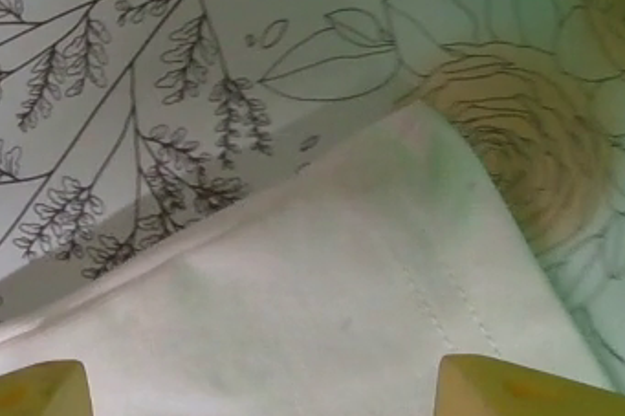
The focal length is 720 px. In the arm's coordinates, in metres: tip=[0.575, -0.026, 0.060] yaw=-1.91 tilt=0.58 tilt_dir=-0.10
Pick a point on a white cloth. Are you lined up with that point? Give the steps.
White cloth: at (263, 352)
Going straight down, the gripper lands at: (293, 337)
Offset right in the image ≈ -0.005 m
Offset up in the image ≈ -0.003 m
Image right, in the arm's axes = (cos(yaw), sin(yaw)) = (cos(-1.91), sin(-1.91)) = (-0.333, -0.943)
Image up, in the arm's axes = (-sin(yaw), cos(yaw)) = (0.943, -0.333)
Move = offset right × image right + offset up × image up = -0.005 × (-0.333, -0.943) + (-0.003) × (0.943, -0.333) = (-0.001, 0.006) m
Target = tip + move = (0.575, -0.026) + (-0.001, 0.006) = (0.574, -0.020) m
Distance to move = √((-0.001)² + 0.006²) = 0.006 m
Lined up (within 0.02 m)? 0.006 < 0.02, so yes
